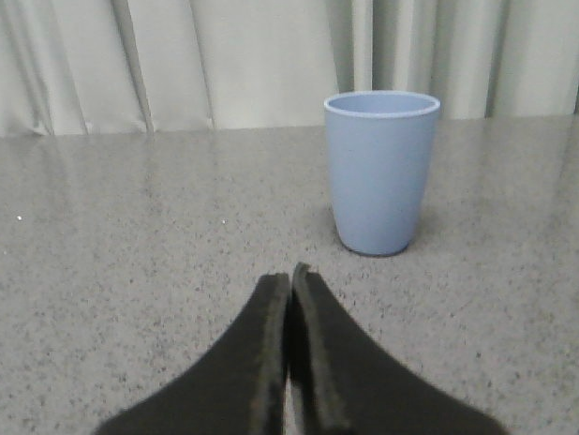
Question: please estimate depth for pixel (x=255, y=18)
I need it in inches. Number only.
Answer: 24

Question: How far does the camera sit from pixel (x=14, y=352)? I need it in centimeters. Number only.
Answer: 26

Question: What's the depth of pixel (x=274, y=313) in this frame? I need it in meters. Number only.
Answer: 0.10

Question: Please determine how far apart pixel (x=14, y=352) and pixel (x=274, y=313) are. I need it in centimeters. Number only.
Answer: 22

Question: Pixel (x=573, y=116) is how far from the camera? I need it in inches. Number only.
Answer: 26

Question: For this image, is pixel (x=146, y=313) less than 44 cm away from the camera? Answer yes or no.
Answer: Yes.

